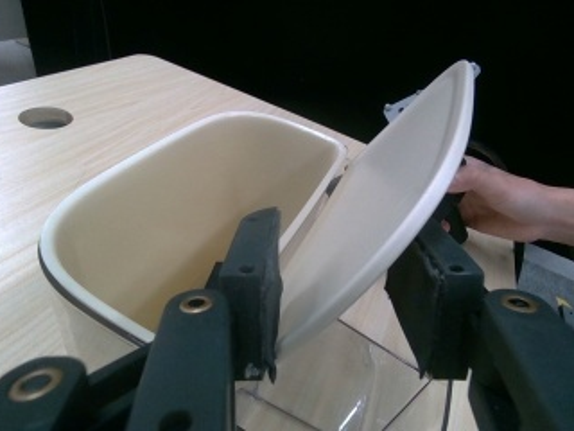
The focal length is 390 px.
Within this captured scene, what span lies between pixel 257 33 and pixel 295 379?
91.7cm

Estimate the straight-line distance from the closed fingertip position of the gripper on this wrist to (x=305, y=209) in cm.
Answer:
5.7

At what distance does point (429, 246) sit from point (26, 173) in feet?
1.259

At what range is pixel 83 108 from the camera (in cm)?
46.4

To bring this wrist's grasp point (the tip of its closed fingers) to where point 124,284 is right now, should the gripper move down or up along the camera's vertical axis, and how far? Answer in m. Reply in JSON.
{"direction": "down", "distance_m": 0.024}

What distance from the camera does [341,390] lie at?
0.260 metres

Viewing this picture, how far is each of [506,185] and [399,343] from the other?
0.161 meters

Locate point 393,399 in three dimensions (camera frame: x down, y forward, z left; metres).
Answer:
(0.126, 0.263, -0.073)

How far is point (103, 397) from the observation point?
0.208ft

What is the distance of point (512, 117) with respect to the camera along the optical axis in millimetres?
812

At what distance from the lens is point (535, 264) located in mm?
1588

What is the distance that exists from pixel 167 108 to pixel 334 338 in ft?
1.210

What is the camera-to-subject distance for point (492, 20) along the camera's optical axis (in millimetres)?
745

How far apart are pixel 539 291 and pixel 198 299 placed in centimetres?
174.0

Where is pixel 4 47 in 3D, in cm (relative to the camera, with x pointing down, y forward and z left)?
(-72.0, 169.4, 121.2)

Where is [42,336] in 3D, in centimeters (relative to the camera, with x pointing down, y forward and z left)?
(7.5, 24.3, 15.1)

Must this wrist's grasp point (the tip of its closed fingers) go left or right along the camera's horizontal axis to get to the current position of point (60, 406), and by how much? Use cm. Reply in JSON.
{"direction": "left", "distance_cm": 4.2}

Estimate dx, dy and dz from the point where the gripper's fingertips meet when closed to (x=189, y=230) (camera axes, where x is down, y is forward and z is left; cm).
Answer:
(0.1, 10.8, 6.8)

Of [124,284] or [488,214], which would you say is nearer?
[124,284]

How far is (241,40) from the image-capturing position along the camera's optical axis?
100.7 cm

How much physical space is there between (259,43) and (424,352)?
40.23 inches

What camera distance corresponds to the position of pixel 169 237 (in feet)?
0.674

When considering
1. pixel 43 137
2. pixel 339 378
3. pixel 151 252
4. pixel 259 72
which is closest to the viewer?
pixel 151 252

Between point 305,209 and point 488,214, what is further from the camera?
point 488,214

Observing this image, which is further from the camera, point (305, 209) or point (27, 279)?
point (27, 279)

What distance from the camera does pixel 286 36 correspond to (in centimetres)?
94.5

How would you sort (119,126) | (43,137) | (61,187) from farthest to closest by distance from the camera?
1. (119,126)
2. (43,137)
3. (61,187)
